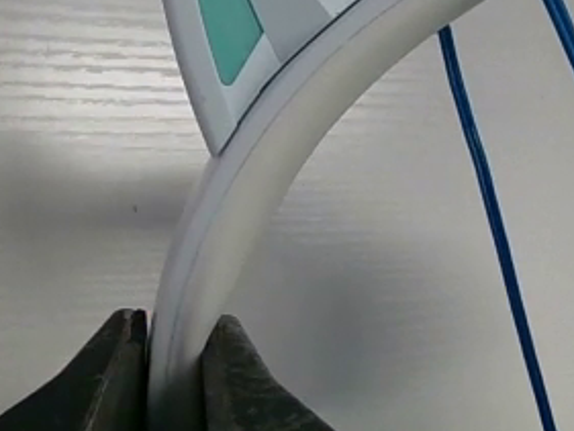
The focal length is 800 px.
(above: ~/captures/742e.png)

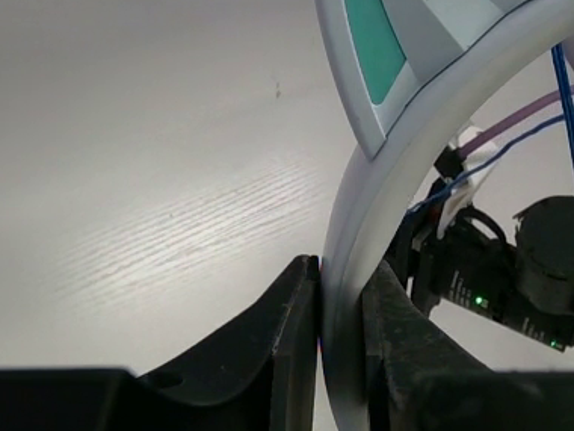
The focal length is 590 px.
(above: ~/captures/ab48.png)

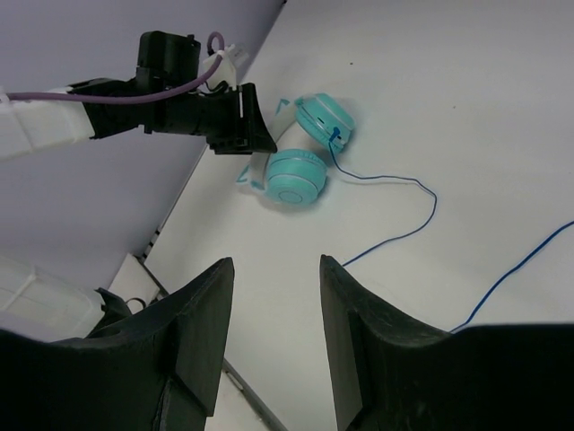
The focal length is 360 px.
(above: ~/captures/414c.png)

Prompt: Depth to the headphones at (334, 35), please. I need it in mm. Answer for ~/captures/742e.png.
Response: Seen from the camera, the headphones at (334, 35) lie at a depth of 115 millimeters.

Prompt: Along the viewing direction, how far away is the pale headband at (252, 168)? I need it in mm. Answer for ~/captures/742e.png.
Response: The pale headband at (252, 168) is at a depth of 117 millimeters.

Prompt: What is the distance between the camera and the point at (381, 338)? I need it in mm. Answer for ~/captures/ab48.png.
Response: The point at (381, 338) lies at roughly 91 millimeters from the camera.

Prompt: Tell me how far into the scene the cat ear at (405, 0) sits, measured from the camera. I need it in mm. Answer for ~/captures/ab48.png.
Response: The camera depth at the cat ear at (405, 0) is 104 millimeters.

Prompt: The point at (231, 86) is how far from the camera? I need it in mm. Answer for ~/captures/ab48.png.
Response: Along the camera's viewing axis, the point at (231, 86) is 626 millimeters out.

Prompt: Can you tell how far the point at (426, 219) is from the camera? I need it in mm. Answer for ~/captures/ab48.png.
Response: The point at (426, 219) appears at a camera distance of 420 millimeters.

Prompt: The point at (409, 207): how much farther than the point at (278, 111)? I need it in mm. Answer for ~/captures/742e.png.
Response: Along the optical axis, the point at (409, 207) lies beyond the point at (278, 111) by 165 millimeters.

